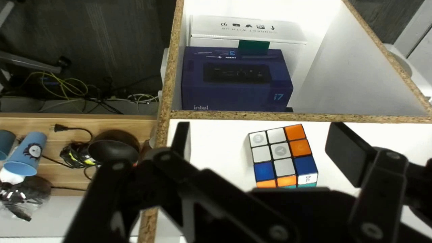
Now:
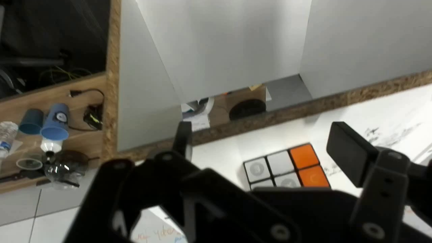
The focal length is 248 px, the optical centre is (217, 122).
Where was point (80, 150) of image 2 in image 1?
[46, 177]
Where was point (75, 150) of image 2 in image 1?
[40, 176]
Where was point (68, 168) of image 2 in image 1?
[24, 197]
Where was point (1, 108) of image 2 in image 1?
out of view
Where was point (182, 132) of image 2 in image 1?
on the gripper
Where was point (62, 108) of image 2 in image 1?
[39, 139]
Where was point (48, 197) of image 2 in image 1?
out of view
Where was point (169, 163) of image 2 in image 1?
on the gripper
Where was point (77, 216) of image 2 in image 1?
on the gripper
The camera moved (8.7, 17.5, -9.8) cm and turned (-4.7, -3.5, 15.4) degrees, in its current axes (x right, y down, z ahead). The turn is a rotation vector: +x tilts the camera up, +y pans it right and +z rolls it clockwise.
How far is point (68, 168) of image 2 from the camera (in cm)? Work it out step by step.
In image 1: (24, 197)
Lens distortion: small
With the camera's turn undone = (24, 197) rotated by (4.7, 3.5, -15.4) degrees = (74, 216)
Shift in y = 216 - 168 = 48 px
Pixels from centre = 216 - 122 = 94 px
Depth = (focal length * move down - pixels from centre * move ahead) / shift = (248 * 17.5 - 94 * (-9.8)) / 48 = (4340 - (-921.2)) / 48 = 5261.2 / 48 = 109.6 cm
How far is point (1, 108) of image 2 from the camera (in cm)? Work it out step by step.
In image 1: out of view, so can't triangulate
Estimated depth ≈ 86.6 cm
